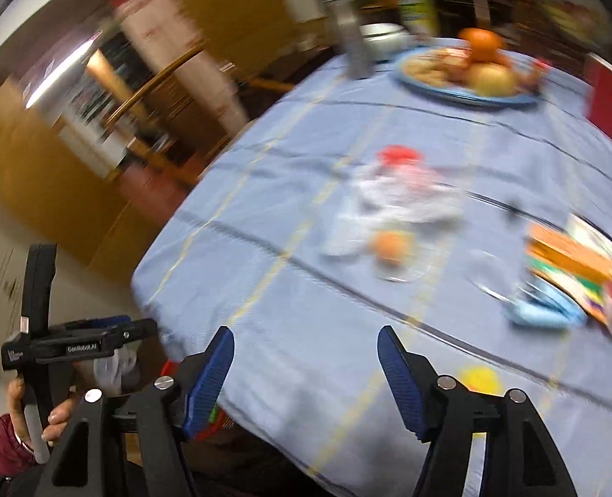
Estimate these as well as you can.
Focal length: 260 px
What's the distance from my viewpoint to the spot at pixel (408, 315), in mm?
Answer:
approx. 220 millimetres
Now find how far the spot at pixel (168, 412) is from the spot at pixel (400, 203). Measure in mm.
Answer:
approx. 253 millimetres
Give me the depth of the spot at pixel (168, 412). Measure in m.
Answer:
approx. 0.065 metres
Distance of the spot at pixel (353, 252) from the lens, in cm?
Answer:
approx. 27.3 centimetres
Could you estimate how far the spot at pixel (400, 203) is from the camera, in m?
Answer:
approx. 0.251 metres
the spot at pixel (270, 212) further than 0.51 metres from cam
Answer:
no
